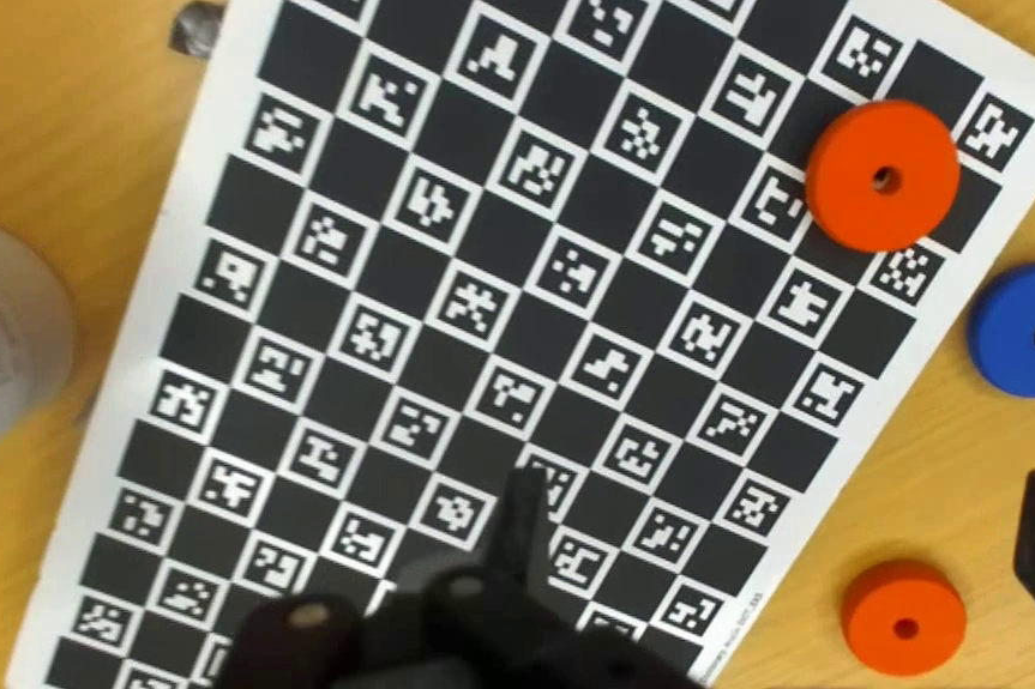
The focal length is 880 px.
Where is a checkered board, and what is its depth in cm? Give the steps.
Pixel: (498, 272)
Edges: (155, 231), (856, 464)
Size in the image = sqrt((856 - 155)^2 + (464 - 231)^2) = 739 px
Actual size: about 19.9 cm
Depth = focal length * actual size / size in the image = 880 * 19.9 / 739 = 23.7 cm
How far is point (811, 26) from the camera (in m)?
0.212
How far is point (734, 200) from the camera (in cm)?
22.7
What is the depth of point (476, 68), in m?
0.213
